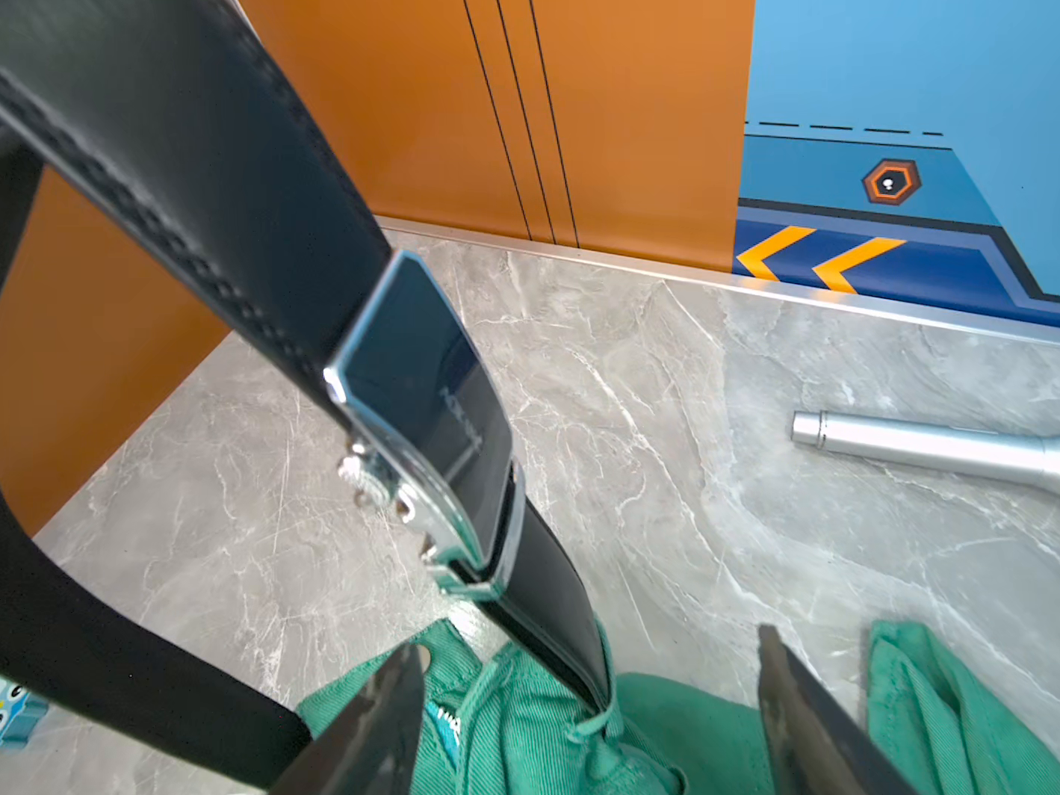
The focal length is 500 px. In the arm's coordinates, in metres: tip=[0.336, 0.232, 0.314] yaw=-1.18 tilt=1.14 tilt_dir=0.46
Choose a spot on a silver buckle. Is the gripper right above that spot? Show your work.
Silver buckle: at (426, 403)
Where the gripper would land: (666, 770)
Error right in the picture ≈ -0.030 m
Error up in the picture ≈ 0.039 m
Picture right, in the arm's axes = (cos(yaw), sin(yaw)) = (cos(-1.18), sin(-1.18)) = (0.381, -0.925)
Picture up, in the arm's axes = (-sin(yaw), cos(yaw)) = (0.925, 0.381)
Move = error right * picture right + error up * picture up = -0.030 * (0.381, -0.925) + 0.039 * (0.925, 0.381) = (0.025, 0.043) m
Goal = tip + move = (0.336, 0.232) + (0.025, 0.043) = (0.361, 0.275) m
Length of the move = sqrt(0.025^2 + 0.043^2) = 0.050 m
Lined up (within 0.02 m)? 0.050 >= 0.02, so no
